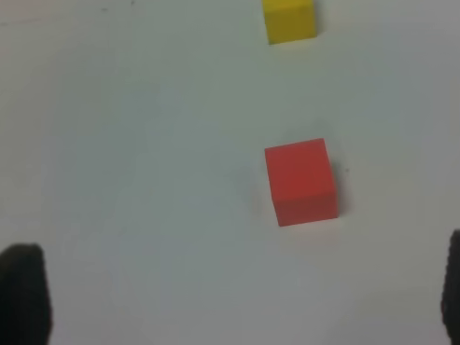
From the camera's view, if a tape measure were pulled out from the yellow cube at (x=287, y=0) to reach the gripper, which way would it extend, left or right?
Left.
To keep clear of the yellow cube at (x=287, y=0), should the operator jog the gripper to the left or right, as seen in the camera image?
Left.
